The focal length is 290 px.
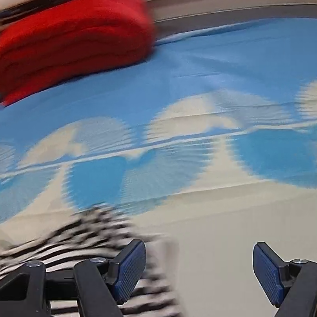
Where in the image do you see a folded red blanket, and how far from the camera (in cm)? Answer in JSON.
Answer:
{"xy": [73, 41], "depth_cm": 82.1}

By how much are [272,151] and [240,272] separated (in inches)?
8.55

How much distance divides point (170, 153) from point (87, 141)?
0.659 feet

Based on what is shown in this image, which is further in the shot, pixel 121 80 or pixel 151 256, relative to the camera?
pixel 121 80

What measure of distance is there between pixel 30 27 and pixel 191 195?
2.486ft

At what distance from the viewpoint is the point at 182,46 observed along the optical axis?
2.983ft

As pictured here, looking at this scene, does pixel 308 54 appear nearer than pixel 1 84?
Yes

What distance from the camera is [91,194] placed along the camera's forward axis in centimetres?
47.1

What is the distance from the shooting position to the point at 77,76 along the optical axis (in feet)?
3.093

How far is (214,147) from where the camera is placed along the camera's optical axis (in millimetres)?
481

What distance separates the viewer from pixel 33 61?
860 mm

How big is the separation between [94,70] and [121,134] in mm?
422

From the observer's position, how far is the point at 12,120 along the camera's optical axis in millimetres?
821

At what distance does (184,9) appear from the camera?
1211mm

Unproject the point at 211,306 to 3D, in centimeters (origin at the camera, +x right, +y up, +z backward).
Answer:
(5.2, -15.4, -27.4)

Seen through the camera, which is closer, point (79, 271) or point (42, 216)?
point (79, 271)

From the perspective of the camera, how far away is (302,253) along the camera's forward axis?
0.290 meters

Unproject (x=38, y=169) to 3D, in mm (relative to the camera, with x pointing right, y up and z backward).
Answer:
(-251, -20, -573)
